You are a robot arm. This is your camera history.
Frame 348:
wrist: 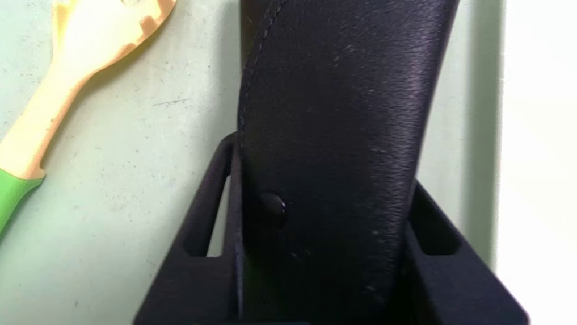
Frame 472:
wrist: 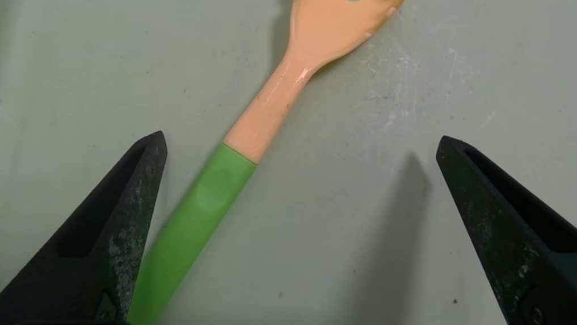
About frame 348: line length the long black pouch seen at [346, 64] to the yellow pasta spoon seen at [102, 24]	10.3 cm
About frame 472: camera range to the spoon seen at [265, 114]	12.3 cm
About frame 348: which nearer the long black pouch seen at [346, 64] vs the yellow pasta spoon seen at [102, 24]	The long black pouch
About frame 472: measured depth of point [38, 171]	12.5 cm
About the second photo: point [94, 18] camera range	13.0 cm
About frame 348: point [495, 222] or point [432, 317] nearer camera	Point [432, 317]
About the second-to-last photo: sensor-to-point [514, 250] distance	15.1 cm
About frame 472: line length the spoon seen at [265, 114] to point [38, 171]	8.3 cm
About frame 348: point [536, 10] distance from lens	15.8 cm
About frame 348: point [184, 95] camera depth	13.8 cm
